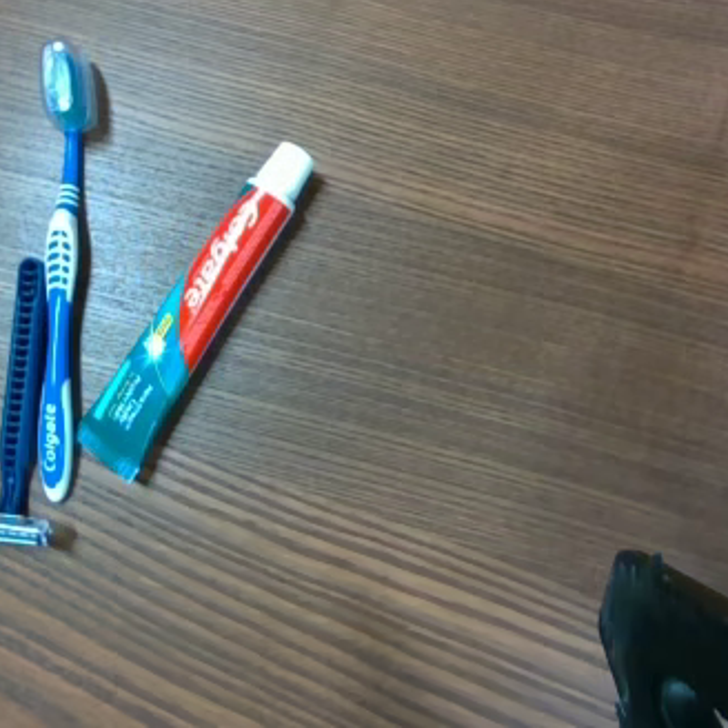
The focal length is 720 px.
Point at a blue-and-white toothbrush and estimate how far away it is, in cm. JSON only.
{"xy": [69, 98], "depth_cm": 29.6}
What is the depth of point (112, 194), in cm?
30.8
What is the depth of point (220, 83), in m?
0.31
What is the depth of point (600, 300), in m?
0.28
